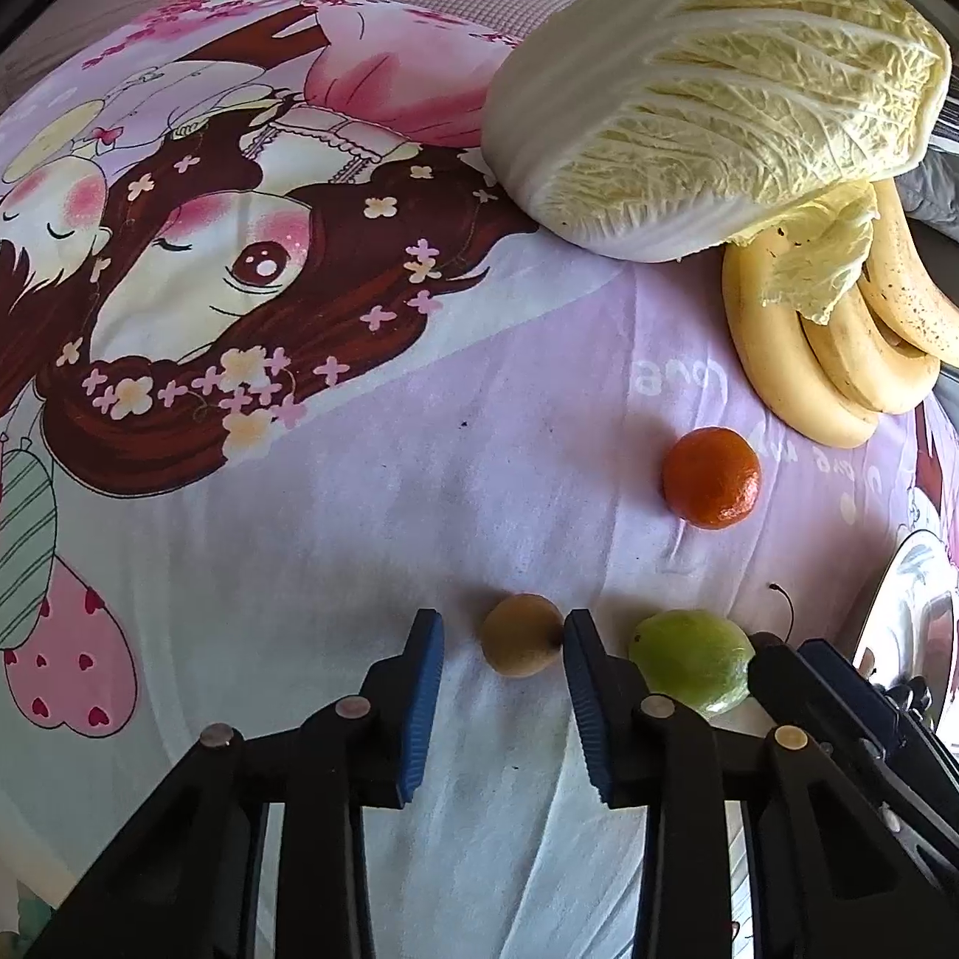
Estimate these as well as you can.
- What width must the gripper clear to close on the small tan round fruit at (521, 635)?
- Approx. 2.6 cm
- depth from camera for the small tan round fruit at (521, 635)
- Approx. 12.2 cm
